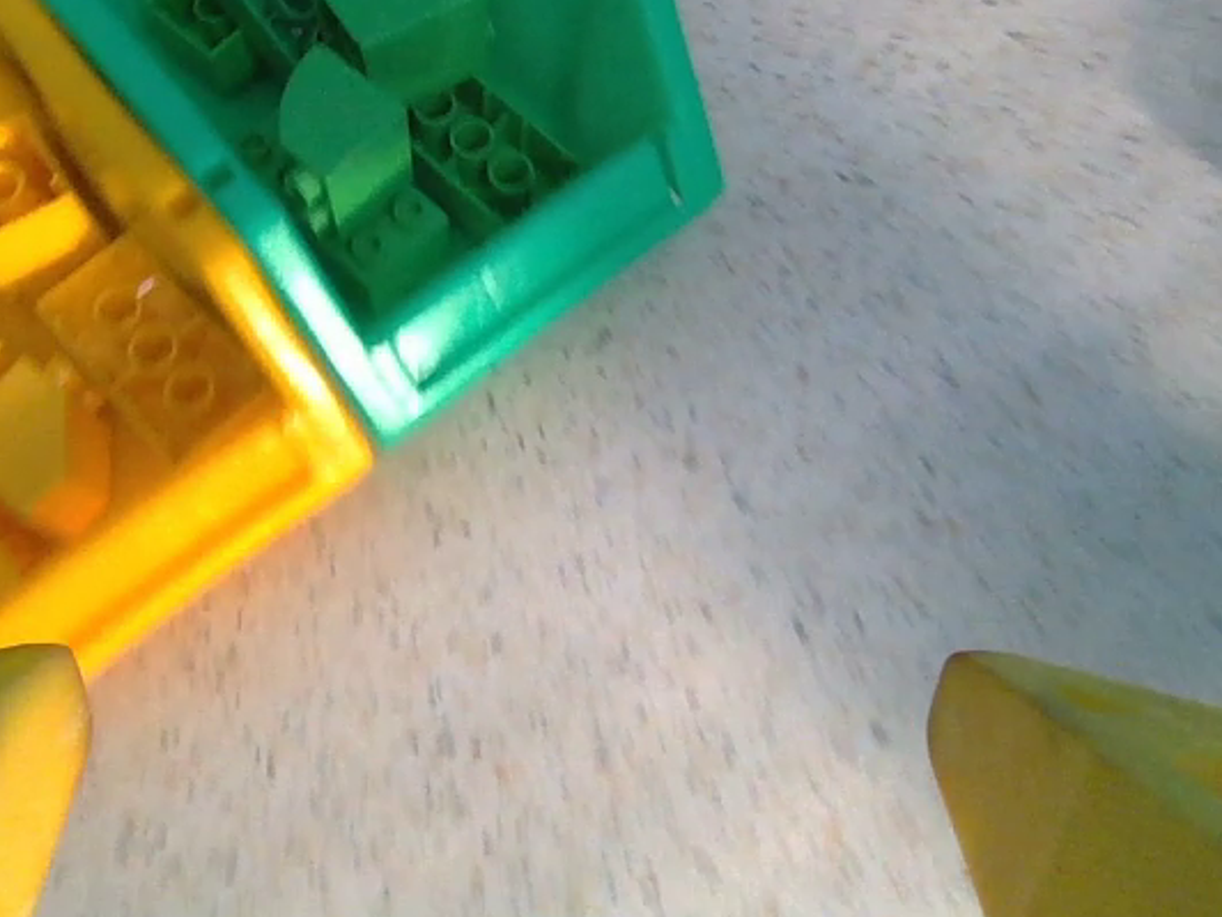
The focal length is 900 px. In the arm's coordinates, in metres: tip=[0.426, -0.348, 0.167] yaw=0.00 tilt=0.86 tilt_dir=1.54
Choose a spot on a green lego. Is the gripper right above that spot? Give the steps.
Green lego: at (407, 5)
Going straight down, the gripper lands at: (484, 720)
Offset right in the picture ≈ -0.023 m
Offset up in the picture ≈ 0.174 m
Picture right, in the arm's axes = (cos(yaw), sin(yaw)) = (cos(0.00), sin(0.00)) = (1.000, 0.000)
Picture up, in the arm's axes = (-sin(yaw), cos(yaw)) = (0.000, 1.000)
Move = offset right × picture right + offset up × picture up = -0.023 × (1.000, 0.000) + 0.174 × (0.000, 1.000) = (-0.023, 0.174) m
Goal = tip + move = (0.426, -0.348) + (-0.023, 0.174) = (0.403, -0.174) m
Distance to move = √((-0.023)² + 0.174²) = 0.176 m
Lined up (within 0.02 m)? 0.176 ≥ 0.02, so no
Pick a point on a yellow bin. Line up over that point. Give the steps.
Yellow bin: at (44, 405)
Going straight down, the gripper lands at: (484, 720)
Offset right in the picture ≈ -0.111 m
Offset up in the picture ≈ 0.071 m
Picture right, in the arm's axes = (cos(yaw), sin(yaw)) = (cos(0.00), sin(0.00)) = (1.000, 0.000)
Picture up, in the arm's axes = (-sin(yaw), cos(yaw)) = (0.000, 1.000)
Move = offset right × picture right + offset up × picture up = -0.111 × (1.000, 0.000) + 0.071 × (0.000, 1.000) = (-0.111, 0.071) m
Goal = tip + move = (0.426, -0.348) + (-0.111, 0.071) = (0.315, -0.277) m
Distance to move = √((-0.111)² + 0.071²) = 0.132 m
Already lined up (within 0.02 m)? 0.132 ≥ 0.02, so no
